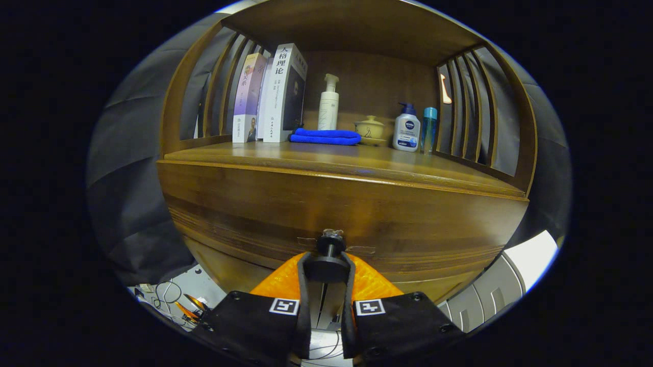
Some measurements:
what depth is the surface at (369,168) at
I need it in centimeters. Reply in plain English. The surface at (369,168) sits about 13.8 centimetres away.
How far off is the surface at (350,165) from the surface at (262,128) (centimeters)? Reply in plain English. The distance is about 25.2 centimetres.
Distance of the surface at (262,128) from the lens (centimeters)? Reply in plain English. The depth is 29.9 centimetres.
